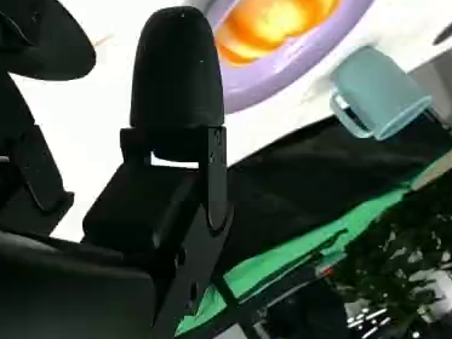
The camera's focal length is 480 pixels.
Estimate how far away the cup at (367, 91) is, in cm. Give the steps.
True span: about 10.9 cm
Edges: (340, 64), (402, 126)
Span in the image = sqrt((402 - 340)^2 + (126 - 64)^2) = 88 px
Distance = focal length * true span / span in the image = 480 * 10.9 / 88 = 59.5 cm
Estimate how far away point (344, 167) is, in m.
1.08
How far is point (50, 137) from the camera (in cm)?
36.0
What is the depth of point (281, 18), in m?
0.32
